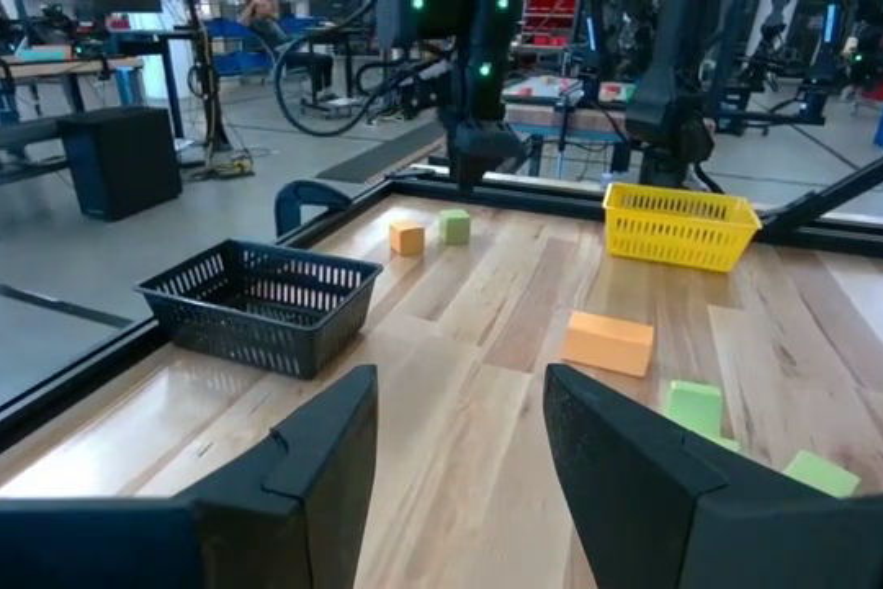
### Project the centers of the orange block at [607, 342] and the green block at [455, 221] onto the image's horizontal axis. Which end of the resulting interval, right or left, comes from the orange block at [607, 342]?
Right.

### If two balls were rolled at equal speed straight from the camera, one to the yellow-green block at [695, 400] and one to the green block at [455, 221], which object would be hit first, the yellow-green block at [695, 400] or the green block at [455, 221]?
The yellow-green block.

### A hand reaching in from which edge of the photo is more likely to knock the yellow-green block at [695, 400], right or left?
Right.

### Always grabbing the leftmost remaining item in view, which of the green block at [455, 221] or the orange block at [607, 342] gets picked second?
The orange block.

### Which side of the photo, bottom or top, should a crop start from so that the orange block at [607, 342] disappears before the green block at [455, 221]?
Bottom.

